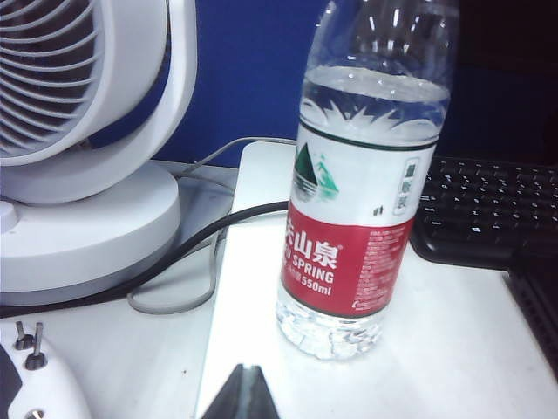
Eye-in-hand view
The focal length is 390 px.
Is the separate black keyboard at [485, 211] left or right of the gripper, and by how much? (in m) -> right by 0.168 metres
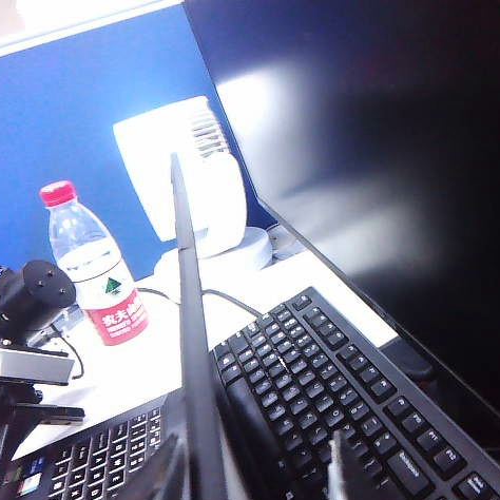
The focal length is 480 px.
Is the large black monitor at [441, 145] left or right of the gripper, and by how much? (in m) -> right by 0.055 metres
